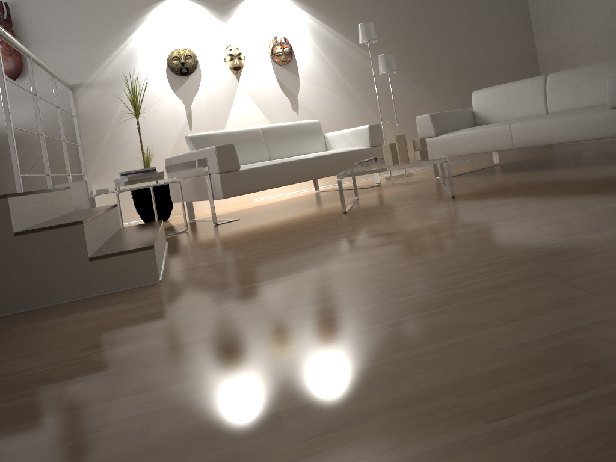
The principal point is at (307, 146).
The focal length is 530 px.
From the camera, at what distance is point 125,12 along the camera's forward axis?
218 inches

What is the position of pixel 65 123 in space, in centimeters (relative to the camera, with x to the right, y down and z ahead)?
(-245, -24, 533)

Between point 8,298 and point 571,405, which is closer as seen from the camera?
point 571,405

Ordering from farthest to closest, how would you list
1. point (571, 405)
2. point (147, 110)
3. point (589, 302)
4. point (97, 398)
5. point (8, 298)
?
1. point (147, 110)
2. point (8, 298)
3. point (589, 302)
4. point (97, 398)
5. point (571, 405)

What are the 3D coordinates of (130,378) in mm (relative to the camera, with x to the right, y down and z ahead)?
(-383, 501, 1138)

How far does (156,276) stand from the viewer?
7.00 ft

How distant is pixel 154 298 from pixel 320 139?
3.49 metres

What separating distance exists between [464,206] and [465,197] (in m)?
0.36

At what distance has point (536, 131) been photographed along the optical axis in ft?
12.5

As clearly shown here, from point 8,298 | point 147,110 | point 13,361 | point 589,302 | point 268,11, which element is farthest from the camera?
point 268,11

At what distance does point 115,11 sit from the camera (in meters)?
5.50

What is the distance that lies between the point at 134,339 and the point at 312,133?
387 cm

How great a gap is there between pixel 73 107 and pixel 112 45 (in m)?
0.76

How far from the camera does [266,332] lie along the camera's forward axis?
4.24 feet

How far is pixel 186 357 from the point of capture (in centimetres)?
121

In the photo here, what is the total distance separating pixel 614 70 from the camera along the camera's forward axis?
398cm

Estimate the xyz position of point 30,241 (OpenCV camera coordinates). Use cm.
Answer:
(-107, 37, 203)

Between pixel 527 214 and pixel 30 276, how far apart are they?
80.3 inches

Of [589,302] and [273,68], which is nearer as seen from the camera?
[589,302]

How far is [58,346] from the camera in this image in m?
1.46

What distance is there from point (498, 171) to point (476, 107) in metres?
0.76

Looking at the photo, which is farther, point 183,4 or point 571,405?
point 183,4

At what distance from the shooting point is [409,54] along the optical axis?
6268 millimetres
